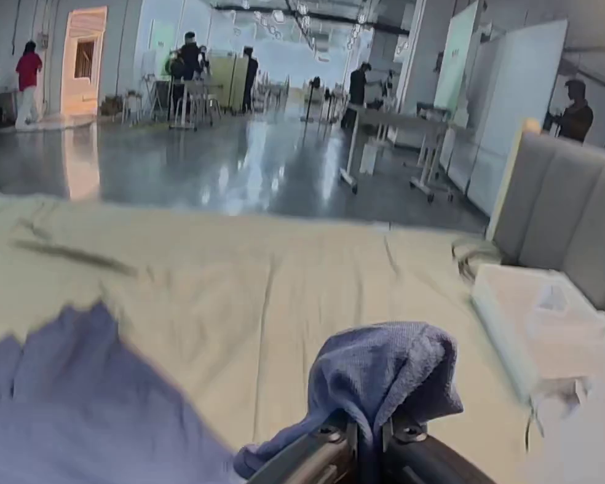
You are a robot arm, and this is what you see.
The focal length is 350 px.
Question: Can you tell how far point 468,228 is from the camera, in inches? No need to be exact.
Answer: Depth: 100 inches.

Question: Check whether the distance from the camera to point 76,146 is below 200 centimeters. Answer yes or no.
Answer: No.

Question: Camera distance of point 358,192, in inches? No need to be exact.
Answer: The camera is 119 inches from point 358,192.

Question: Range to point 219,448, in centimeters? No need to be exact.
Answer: Close to 31 centimeters.

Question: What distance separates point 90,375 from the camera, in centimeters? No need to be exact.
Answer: Maybe 37 centimeters.

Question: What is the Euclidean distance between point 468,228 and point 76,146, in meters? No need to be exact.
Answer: 4.67 meters or so.

